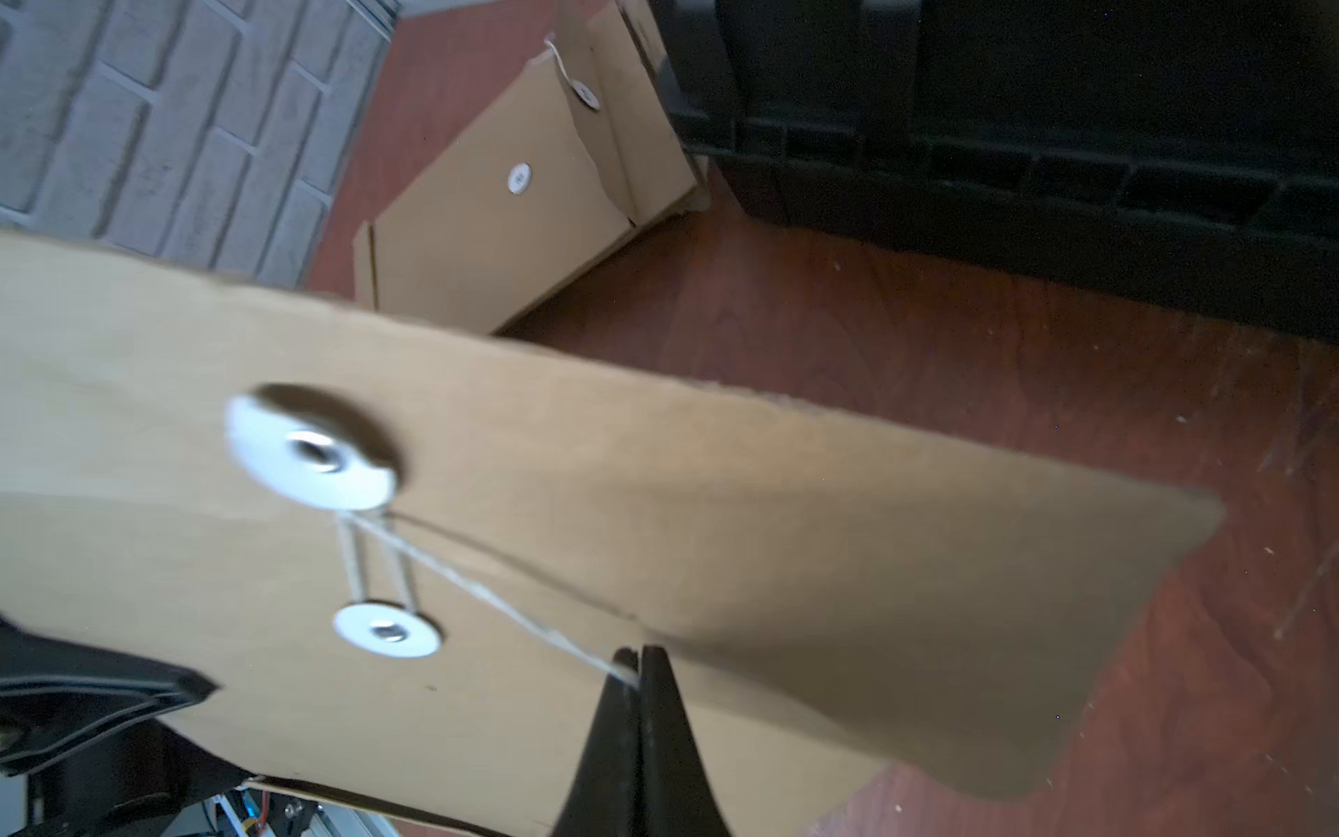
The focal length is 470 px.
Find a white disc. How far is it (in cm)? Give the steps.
Location: (383, 629)
Endpoints: (336, 615), (439, 646)
Apparent span = √((439 − 336)² + (646 − 615)²) = 108 px
Actual span ≈ 2.4 cm
Depth = focal length × actual span / apparent span = 470 × 2.4 / 108 = 10.4 cm
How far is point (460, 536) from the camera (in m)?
0.09
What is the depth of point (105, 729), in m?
0.16
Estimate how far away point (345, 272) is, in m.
0.53
